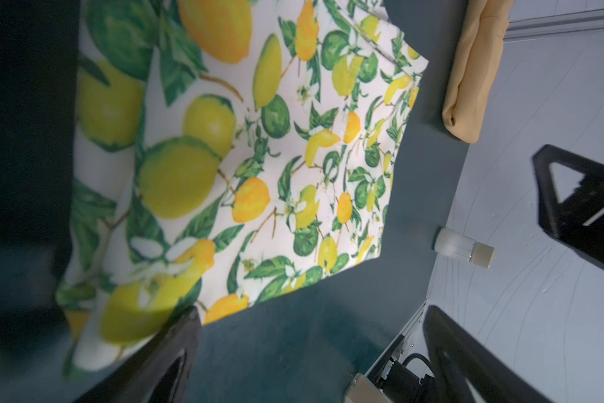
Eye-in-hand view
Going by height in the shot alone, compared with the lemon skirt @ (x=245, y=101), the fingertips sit lower.
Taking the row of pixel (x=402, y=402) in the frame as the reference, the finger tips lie above it.
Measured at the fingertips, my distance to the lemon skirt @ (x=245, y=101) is 3 in.
